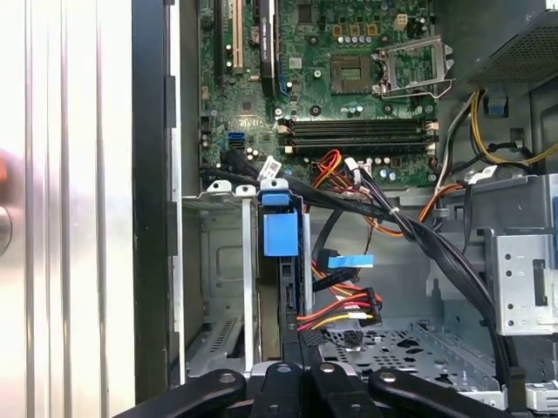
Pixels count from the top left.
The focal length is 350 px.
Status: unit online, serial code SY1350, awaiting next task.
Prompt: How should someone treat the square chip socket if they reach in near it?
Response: Avoid touching the inside of the socket, since its contacts are delicate and easily damaged.

Prompt: Find the real distance, not the image one, between the spot at (x=445, y=24) and the board at (x=349, y=87). (Unit: m)
Response: around 0.112 m

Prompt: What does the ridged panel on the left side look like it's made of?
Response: It looks like it's made of shiny, silvery metal.

Prompt: From where this photo was taken, how far away is the spot at (x=445, y=24) (m)?
Response: around 0.343 m

Prompt: The board at (x=349, y=87): more than 0.1 m from the lens or not?
Response: yes

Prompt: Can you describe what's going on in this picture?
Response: The view looks down into an open computer case, with a green circuit board at the top and bundles of black and colored cables running through the metal chassis. A bright blue plastic piece sits near the middle, and a black gripper reaches in from the bottom edge.

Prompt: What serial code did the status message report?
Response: SY1350

